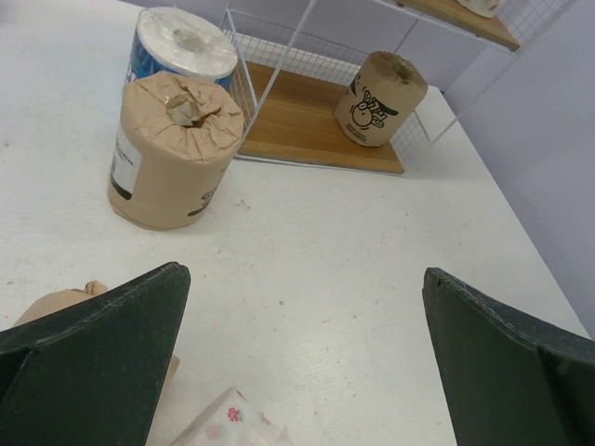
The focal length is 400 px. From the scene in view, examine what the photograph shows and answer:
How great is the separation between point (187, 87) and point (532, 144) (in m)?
0.72

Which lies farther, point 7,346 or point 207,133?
point 207,133

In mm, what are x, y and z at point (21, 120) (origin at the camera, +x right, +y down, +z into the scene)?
(-278, -104, 418)

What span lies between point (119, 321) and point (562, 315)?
77.1cm

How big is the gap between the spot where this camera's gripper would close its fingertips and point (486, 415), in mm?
77

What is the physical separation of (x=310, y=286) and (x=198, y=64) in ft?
0.88

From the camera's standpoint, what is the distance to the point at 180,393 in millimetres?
344

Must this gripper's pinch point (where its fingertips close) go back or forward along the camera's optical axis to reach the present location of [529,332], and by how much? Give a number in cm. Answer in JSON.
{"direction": "back", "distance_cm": 6.7}

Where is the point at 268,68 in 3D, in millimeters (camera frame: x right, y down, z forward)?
(-46, -246, 644)

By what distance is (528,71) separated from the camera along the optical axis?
2.632ft

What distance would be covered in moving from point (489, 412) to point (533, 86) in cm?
88.8

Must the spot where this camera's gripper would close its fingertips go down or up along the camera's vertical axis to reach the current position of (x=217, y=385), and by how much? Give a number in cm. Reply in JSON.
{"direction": "down", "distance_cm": 12.6}

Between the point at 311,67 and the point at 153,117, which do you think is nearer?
the point at 153,117

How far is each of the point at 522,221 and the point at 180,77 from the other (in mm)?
733

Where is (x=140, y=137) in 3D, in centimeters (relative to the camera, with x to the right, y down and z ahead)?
(-12.7, -6.9, 33.3)

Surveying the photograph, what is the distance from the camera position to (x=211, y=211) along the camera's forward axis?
46.0 cm

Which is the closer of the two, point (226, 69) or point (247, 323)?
point (247, 323)

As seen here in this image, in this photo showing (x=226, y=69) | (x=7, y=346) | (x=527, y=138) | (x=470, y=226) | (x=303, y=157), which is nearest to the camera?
(x=7, y=346)

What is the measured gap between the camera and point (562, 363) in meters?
0.06

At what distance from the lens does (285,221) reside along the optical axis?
0.50 meters

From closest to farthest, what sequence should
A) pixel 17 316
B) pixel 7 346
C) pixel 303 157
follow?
pixel 7 346, pixel 17 316, pixel 303 157

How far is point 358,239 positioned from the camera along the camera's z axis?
1.782 feet

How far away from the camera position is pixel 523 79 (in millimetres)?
810

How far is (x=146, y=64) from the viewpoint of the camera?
0.42m

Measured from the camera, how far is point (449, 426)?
44.3 cm

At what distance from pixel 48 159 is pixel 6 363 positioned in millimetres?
404

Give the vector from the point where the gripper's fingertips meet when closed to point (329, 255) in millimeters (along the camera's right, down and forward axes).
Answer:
(38, 22, 354)
